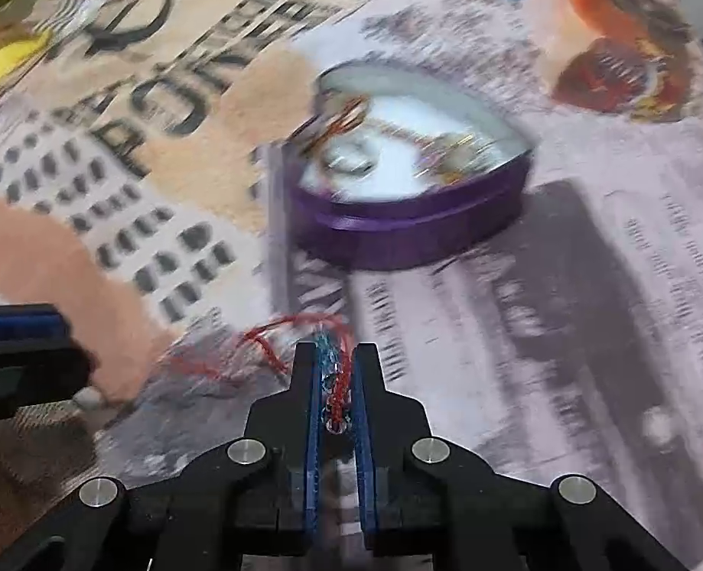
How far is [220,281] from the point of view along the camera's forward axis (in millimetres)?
167

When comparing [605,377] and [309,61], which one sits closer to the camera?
[605,377]

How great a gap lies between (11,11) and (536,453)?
1263 mm

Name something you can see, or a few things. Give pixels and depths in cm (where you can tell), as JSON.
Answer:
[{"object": "purple heart-shaped tin", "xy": [411, 228], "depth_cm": 15.9}, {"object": "red beaded bracelet", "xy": [330, 388]}]

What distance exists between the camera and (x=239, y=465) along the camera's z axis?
7.5cm

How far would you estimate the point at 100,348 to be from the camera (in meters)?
0.138

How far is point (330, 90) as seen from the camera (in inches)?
7.72

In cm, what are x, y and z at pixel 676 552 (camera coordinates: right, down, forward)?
(9.8, 8.3, 10.0)

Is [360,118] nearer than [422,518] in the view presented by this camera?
No

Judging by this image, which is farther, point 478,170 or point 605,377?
point 478,170

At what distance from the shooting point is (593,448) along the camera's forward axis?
4.93 inches

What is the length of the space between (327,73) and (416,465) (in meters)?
0.178

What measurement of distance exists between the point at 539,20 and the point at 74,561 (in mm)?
525

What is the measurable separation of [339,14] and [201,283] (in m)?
0.209

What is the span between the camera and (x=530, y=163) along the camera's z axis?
0.565ft

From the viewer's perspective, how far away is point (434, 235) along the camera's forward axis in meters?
0.166

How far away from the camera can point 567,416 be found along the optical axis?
0.133 meters

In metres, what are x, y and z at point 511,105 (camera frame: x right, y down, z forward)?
(0.092, -0.100, 0.243)
